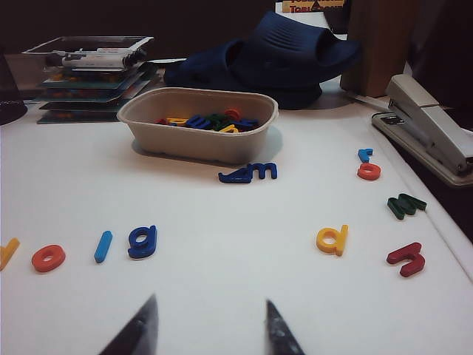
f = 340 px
Relative to my gripper, is the stray yellow letter at 332,239 on the left or the right? Right.
How far are the fingers' ends from the stapler at 433,129? 34.3 cm.
How far must you still advance to be level with the stray yellow letter at 332,239? 15.4 cm.
